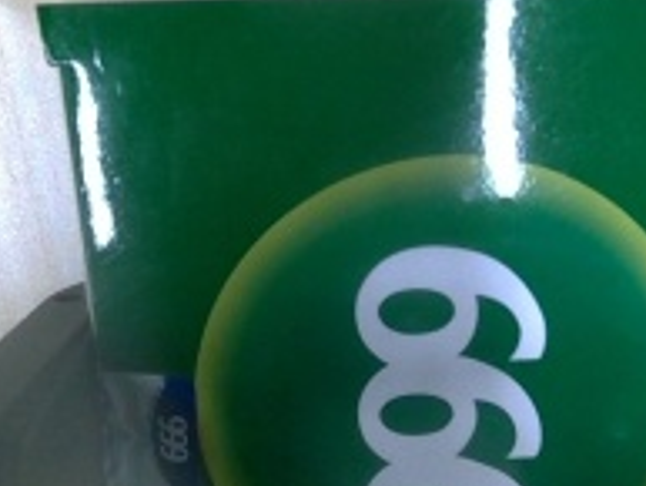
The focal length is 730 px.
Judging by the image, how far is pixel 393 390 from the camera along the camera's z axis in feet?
0.244

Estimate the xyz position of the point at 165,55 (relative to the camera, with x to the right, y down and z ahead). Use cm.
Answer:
(-1.5, -1.7, 6.9)

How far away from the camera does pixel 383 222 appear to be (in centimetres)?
7.1

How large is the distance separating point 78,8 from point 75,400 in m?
0.039

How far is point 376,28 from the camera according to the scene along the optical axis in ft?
0.220

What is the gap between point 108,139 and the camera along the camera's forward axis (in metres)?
0.072

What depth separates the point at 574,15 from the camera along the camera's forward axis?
0.065 m

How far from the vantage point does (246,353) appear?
0.075 metres

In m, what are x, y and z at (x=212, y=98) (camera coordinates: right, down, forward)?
(-0.010, -0.014, 0.070)

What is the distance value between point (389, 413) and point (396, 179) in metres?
0.024

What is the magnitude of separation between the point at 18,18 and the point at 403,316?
10.9cm

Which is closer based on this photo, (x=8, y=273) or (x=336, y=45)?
(x=336, y=45)

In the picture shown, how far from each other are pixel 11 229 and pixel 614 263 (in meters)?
0.125

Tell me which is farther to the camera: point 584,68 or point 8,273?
point 8,273

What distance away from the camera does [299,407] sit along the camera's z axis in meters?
0.076

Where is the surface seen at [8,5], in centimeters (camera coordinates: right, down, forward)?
(-6.0, -4.5, 14.3)

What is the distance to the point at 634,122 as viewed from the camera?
6.8 centimetres

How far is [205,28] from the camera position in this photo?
0.069 meters

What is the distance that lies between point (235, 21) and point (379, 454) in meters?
0.046

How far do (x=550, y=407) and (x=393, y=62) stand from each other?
0.125 feet
